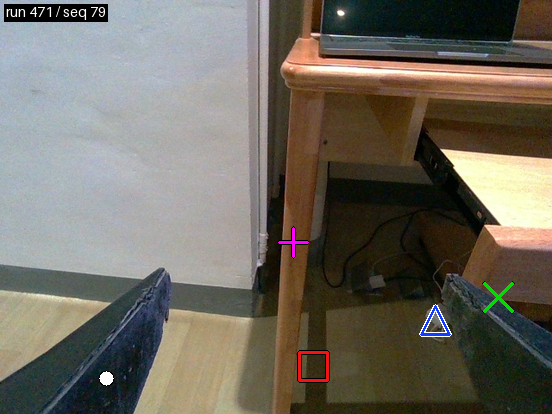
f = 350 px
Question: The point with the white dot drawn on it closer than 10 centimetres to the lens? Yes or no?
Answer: Yes

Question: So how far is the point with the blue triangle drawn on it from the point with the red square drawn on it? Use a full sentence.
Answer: Straight-line distance, the point with the blue triangle drawn on it to the point with the red square drawn on it: 40.9 centimetres.

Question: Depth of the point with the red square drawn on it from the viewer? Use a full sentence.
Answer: The point with the red square drawn on it has a depth from the camera of 89.8 centimetres.

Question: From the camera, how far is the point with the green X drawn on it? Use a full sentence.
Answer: The point with the green X drawn on it has a depth from the camera of 22.6 centimetres.

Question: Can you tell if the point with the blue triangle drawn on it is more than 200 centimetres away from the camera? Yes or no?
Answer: No

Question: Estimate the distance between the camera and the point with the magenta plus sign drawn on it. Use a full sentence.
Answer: The camera sees the point with the magenta plus sign drawn on it at a depth of 48.2 centimetres.

